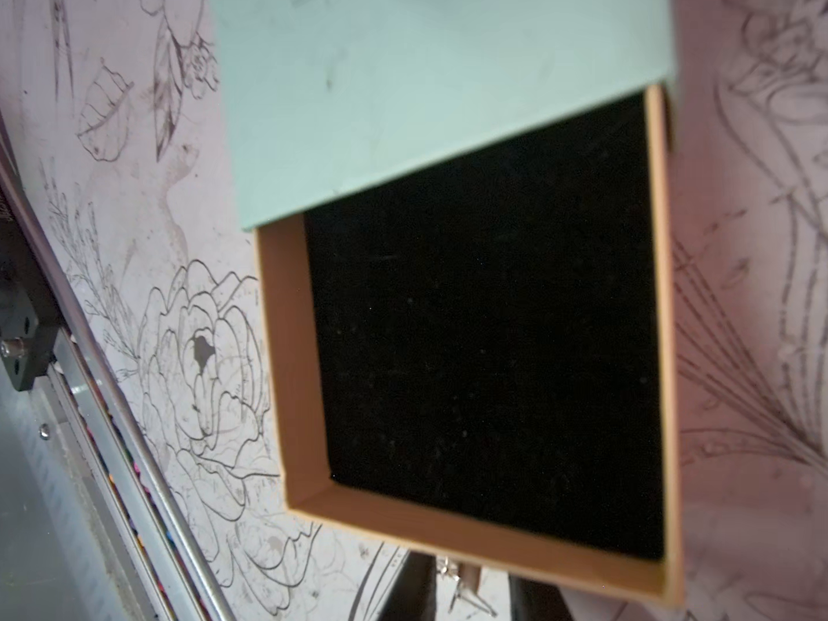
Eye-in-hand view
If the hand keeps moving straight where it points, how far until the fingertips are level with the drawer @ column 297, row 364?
approximately 0.022 meters

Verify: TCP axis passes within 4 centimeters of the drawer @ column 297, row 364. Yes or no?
no

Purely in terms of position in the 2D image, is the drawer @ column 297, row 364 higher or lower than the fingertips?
higher

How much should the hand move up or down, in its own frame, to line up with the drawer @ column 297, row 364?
0.037 meters up

